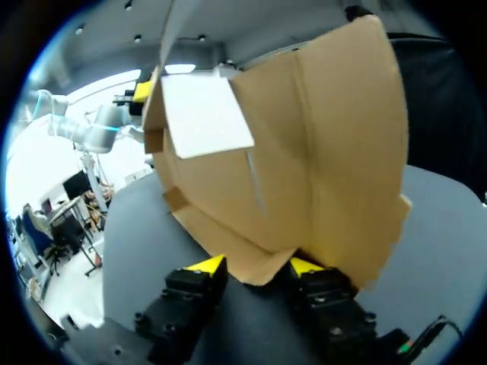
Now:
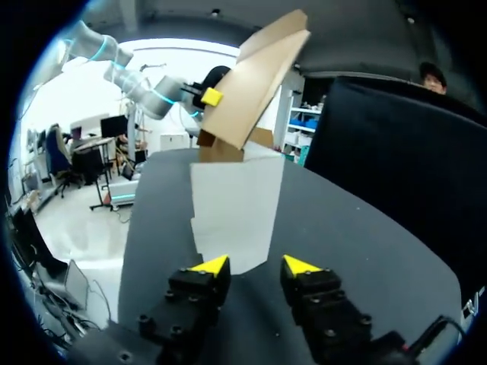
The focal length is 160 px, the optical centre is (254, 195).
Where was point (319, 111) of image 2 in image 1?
hidden
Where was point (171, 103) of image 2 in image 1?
[115, 130]
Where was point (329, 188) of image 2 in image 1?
hidden
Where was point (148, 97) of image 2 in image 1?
[91, 134]
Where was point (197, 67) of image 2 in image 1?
hidden
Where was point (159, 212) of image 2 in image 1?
[130, 245]
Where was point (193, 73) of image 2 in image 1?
hidden
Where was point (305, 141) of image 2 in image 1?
hidden
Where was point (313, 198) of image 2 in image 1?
hidden
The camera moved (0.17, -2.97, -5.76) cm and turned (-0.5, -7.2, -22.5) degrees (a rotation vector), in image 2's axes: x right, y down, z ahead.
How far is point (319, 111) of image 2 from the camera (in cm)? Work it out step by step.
Match in image 1: hidden, so can't triangulate
Depth by eye ≈ 268.7 cm
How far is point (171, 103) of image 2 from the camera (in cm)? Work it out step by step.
Match in image 1: (115, 130)
Lens distortion: too large to triangulate
Depth by eye ≈ 39.5 cm
